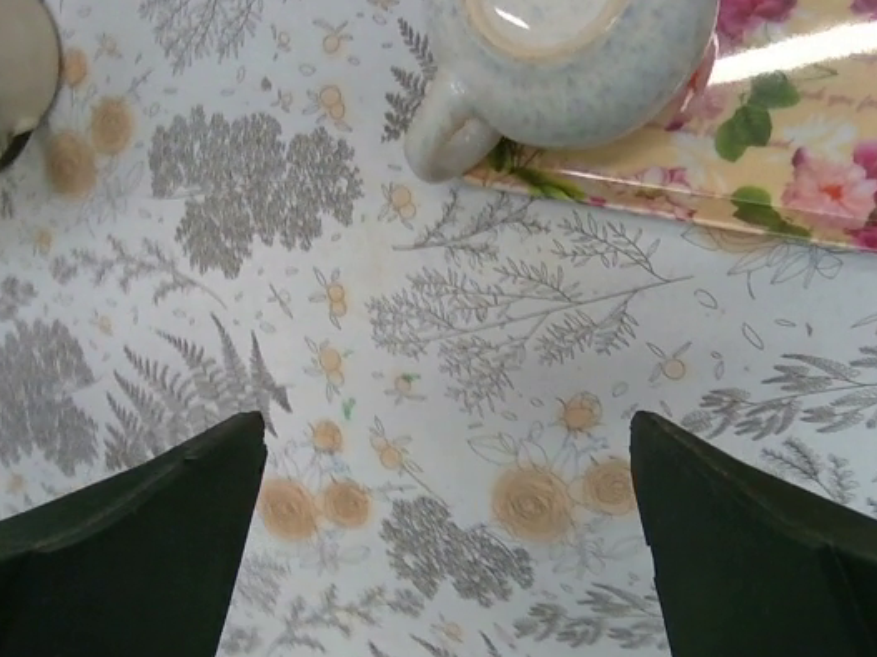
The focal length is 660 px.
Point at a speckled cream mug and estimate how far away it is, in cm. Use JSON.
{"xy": [563, 40], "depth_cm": 19.0}
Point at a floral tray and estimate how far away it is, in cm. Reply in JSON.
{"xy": [834, 130], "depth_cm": 24.4}
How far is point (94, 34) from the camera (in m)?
0.354
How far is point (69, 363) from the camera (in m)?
0.413
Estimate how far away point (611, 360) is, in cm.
29.6
